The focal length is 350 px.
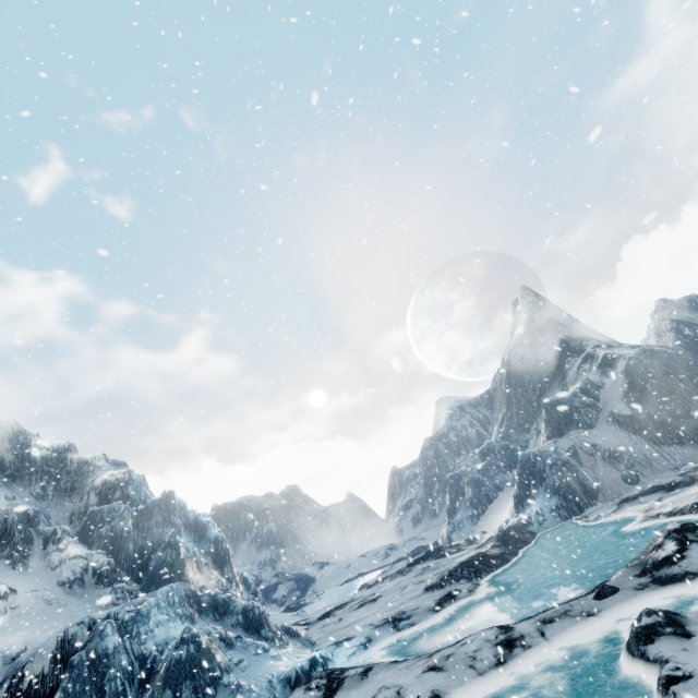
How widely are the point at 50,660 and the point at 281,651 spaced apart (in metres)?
9.04

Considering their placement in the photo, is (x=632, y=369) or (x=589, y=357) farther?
(x=589, y=357)

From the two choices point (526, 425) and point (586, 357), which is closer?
point (586, 357)

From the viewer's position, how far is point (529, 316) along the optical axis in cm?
6353

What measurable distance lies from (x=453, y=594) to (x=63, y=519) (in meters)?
34.6

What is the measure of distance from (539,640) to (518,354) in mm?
56148

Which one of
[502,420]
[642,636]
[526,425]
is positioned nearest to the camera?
[642,636]

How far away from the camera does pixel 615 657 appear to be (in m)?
7.85

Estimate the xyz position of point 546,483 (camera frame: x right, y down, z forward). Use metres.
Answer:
(17.61, 11.98, 31.05)

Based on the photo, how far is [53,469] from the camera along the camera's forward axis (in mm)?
36250

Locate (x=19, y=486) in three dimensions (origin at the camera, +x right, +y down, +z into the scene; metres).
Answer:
(-31.34, 13.11, 33.16)

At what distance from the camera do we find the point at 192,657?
43.9 feet

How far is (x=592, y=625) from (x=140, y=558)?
3281cm

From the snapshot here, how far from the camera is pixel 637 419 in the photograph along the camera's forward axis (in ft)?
104

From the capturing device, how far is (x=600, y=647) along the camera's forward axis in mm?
8352

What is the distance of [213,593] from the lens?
725 inches

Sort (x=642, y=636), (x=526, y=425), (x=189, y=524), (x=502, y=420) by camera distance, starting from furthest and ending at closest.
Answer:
(x=502, y=420) > (x=526, y=425) > (x=189, y=524) > (x=642, y=636)

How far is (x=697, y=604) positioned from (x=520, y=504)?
83.9ft

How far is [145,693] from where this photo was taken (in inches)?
515

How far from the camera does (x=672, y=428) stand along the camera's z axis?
29469 millimetres

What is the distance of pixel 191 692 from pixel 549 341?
5849 centimetres

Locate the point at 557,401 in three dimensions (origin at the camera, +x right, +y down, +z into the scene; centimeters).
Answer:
(2323, 588, 3881)

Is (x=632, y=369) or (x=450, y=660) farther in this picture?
(x=632, y=369)
